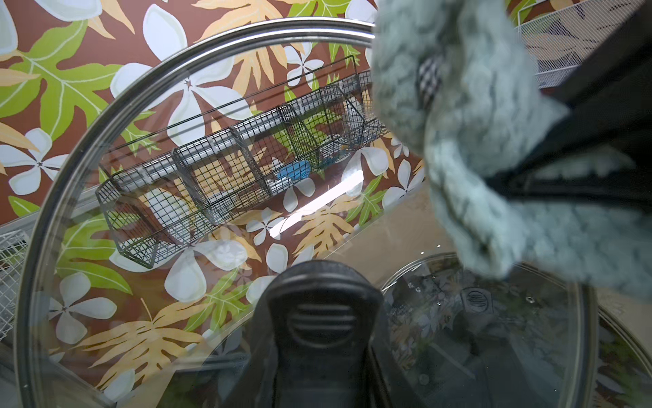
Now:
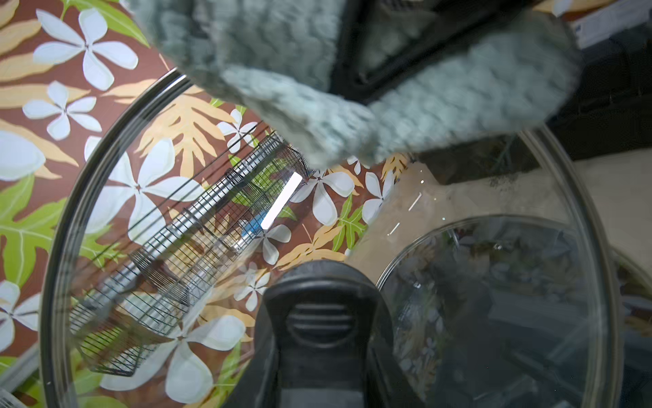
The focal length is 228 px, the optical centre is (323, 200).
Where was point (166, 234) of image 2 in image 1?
[205, 144]
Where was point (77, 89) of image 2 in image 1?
out of view
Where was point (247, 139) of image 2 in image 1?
[308, 77]
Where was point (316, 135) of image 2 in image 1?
moved
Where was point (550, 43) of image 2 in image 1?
moved
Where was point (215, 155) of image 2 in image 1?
[272, 81]
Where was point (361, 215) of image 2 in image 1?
[382, 198]
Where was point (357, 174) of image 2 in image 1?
[394, 158]
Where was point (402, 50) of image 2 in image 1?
moved
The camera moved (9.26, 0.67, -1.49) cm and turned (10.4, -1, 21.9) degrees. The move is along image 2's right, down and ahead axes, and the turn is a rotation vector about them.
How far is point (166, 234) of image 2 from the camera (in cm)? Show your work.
Same point in image 1: (205, 144)
Lens distortion: small
Without the rotation = (205, 144) rotated by (-10.4, 1, -21.9) degrees = (207, 232)
Shift in x = 207 - 166 = 41 px
Pixels from centre = 207 - 323 = -116 px
Depth = (focal length * move right - pixels from centre * move ahead) / shift = (228 * 9.26 - (-116) * (-1.49)) / 41 = (2111.28 - 172.84) / 41 = 1938.44 / 41 = 47.3 cm
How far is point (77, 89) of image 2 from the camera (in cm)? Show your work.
Same point in image 1: out of view, so can't triangulate
Estimated depth ≈ 43.5 cm
